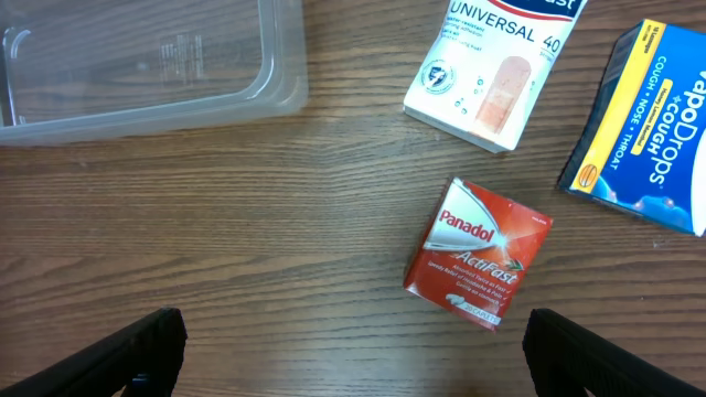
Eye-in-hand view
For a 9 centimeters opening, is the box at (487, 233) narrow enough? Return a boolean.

True

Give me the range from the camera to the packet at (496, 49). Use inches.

9

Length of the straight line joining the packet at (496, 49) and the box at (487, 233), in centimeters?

12

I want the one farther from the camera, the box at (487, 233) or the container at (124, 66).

container

